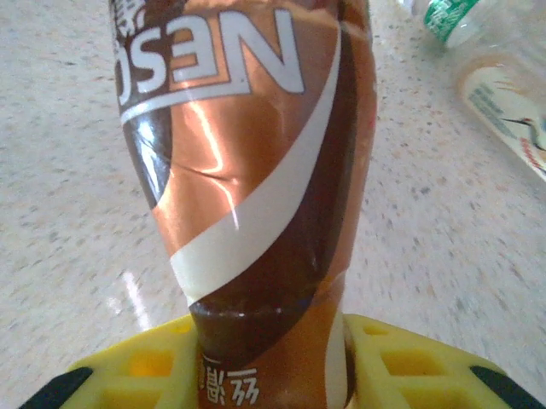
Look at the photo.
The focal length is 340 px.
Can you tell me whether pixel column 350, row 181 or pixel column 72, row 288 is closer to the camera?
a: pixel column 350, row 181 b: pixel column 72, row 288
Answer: a
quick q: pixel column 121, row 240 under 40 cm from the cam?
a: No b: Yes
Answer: b
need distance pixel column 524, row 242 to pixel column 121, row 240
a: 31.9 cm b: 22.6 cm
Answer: b
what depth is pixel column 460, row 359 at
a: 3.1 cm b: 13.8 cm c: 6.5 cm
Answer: c
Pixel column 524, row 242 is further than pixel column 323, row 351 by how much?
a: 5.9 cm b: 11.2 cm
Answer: b
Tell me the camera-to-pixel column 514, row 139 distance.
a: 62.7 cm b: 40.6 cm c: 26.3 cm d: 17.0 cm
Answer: d
